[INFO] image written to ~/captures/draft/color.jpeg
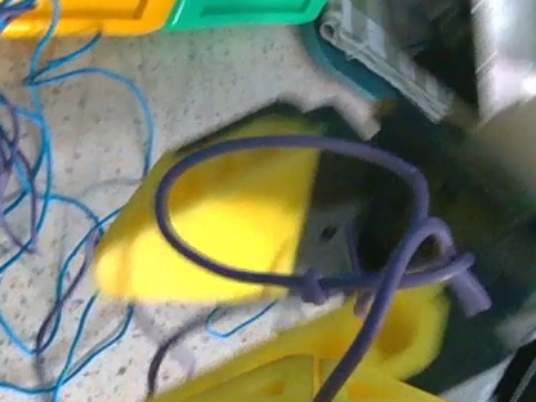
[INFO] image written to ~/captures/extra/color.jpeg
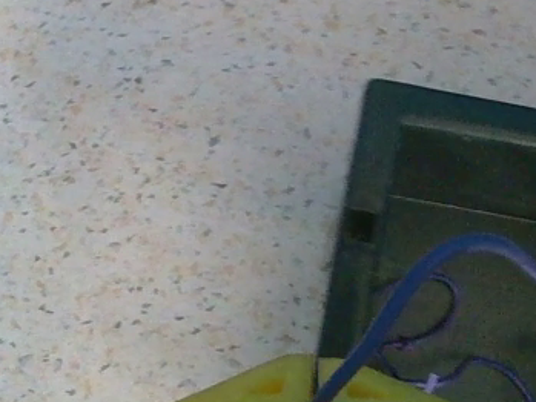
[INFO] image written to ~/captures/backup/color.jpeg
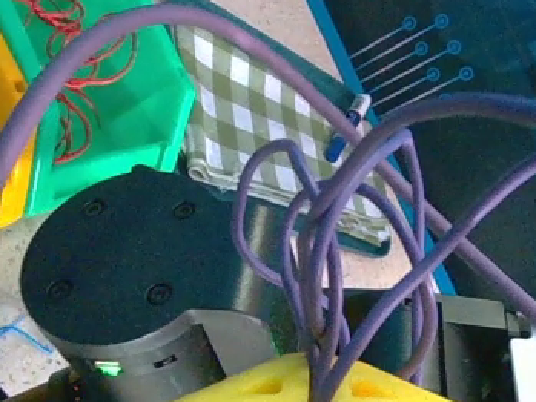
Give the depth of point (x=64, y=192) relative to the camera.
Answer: Around 0.353 metres.
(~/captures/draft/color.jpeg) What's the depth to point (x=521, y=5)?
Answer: Around 0.100 metres.
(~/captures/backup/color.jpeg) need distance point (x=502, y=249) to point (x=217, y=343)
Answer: Around 0.669 metres.
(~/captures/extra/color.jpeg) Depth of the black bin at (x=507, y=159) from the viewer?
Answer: Around 0.144 metres.
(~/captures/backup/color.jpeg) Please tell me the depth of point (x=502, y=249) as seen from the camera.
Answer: Around 0.748 metres.
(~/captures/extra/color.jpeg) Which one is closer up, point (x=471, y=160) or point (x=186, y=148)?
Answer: Point (x=471, y=160).
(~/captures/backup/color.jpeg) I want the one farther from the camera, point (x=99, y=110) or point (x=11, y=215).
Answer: Point (x=99, y=110).
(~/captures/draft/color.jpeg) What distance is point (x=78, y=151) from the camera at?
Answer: Around 0.257 metres.
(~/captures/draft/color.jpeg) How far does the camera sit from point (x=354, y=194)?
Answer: Around 0.167 metres.
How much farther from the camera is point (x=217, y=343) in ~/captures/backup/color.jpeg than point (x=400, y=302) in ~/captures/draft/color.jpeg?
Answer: 0.043 metres.
